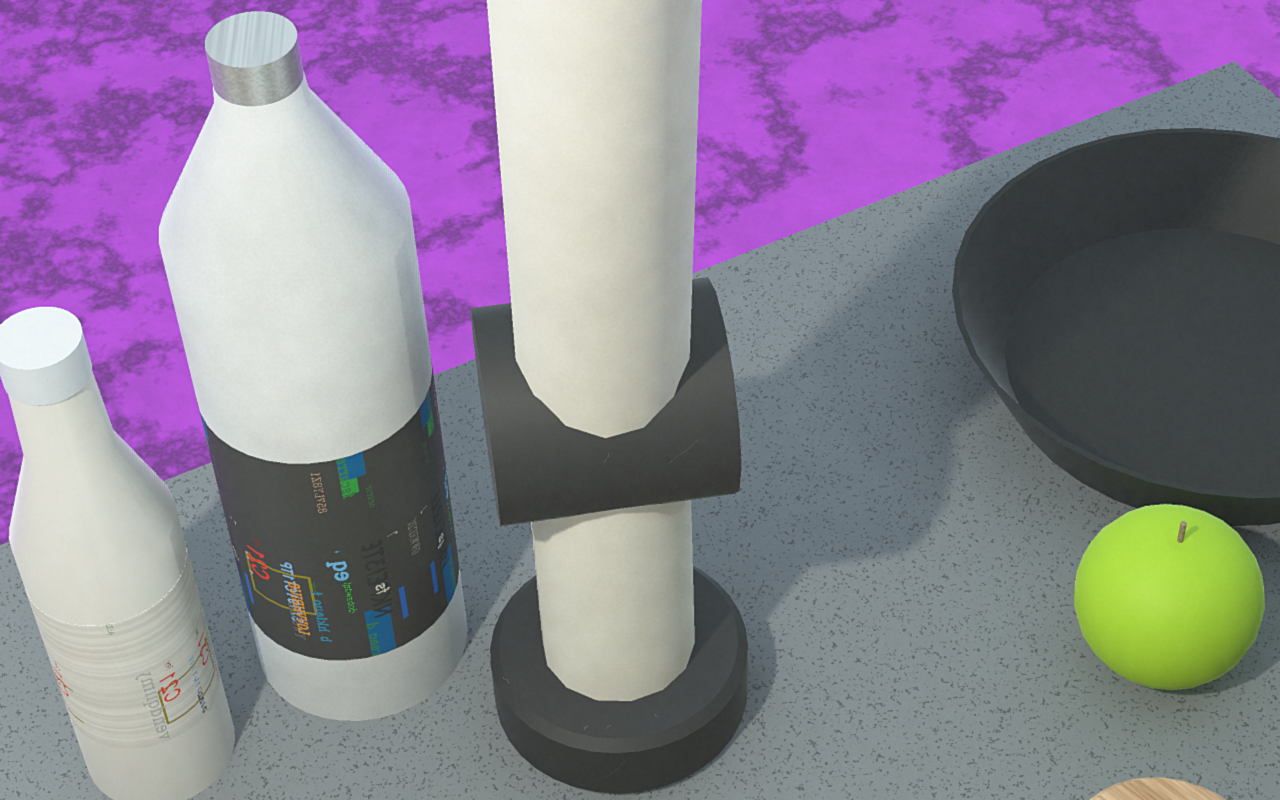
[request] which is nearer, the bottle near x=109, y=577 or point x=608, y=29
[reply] Looking at the bottle near x=109, y=577 and point x=608, y=29, the camera sits closer to point x=608, y=29.
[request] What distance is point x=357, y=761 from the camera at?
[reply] The camera's distance to point x=357, y=761 comes out to 36.7 inches.
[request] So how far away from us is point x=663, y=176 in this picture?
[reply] From the lens, point x=663, y=176 is about 26.9 inches away.
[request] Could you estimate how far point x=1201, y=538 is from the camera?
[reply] The camera depth at point x=1201, y=538 is 35.9 inches.
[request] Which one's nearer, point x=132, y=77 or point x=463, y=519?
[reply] Of point x=132, y=77 and point x=463, y=519, the one in front from the camera's view is point x=463, y=519.
